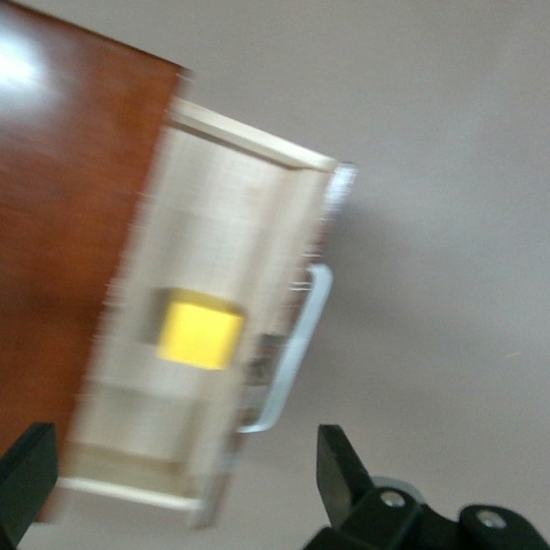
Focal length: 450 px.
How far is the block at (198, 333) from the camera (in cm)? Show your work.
Physical size ≈ 5.8 cm
Endpoints: (191, 366), (208, 297)
Size in the image = √((208 - 191)² + (366 - 297)²) = 71 px
Distance = focal length × physical size / size in the image = 450 × 5.8 / 71 = 36.8 cm
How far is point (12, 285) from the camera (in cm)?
28.7
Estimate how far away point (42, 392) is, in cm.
30.6
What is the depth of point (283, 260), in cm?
35.4
